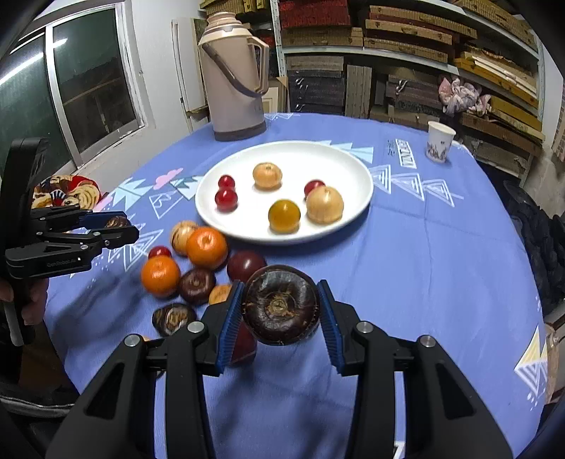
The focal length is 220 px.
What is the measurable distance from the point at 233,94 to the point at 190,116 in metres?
1.255

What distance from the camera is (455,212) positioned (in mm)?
265

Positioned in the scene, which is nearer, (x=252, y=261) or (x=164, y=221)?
(x=252, y=261)

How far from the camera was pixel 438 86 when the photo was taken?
2.646ft

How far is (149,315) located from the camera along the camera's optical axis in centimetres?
19.8

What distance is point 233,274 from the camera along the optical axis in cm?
20.1

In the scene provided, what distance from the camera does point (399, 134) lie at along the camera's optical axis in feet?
1.676

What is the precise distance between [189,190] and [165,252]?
17.8 cm

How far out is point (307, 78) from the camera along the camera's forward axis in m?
1.173

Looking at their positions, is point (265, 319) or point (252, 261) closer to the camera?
point (265, 319)

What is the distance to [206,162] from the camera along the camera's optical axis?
0.458 metres

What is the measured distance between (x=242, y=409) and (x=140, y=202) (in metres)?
0.410

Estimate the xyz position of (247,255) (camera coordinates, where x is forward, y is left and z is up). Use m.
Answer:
(0.206, 0.031, -0.022)

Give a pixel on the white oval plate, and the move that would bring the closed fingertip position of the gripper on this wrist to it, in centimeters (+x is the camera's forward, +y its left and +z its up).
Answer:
(353, 166), offset (19.4, -11.8, 14.3)

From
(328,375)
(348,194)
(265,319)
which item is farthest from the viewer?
(348,194)

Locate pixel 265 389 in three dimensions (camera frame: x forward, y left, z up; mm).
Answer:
(143, 11, -127)

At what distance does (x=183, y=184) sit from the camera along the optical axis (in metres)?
0.397

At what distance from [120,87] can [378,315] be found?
174.4 cm
